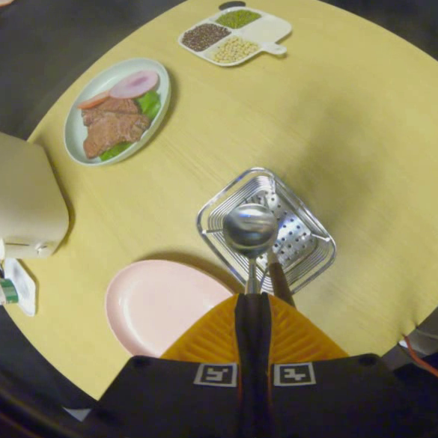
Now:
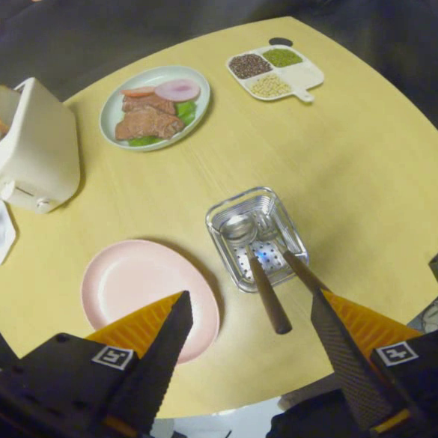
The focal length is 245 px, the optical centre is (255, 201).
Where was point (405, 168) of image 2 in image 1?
[413, 103]
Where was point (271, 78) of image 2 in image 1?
[232, 41]
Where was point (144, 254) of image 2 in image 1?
[153, 274]
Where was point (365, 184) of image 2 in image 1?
[376, 130]
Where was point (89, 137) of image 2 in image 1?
[63, 164]
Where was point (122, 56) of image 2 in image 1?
[71, 72]
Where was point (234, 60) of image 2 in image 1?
[186, 35]
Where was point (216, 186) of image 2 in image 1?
[207, 175]
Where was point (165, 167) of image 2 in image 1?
[147, 170]
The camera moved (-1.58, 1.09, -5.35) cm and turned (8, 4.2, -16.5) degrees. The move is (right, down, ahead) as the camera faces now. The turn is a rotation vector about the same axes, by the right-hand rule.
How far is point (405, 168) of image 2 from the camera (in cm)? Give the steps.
In image 1: (413, 103)
Lens distortion: too large to triangulate
Depth ≈ 37.8 cm
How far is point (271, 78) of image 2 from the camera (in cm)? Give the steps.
In image 1: (232, 41)
Lens distortion: too large to triangulate
Depth ≈ 41.0 cm
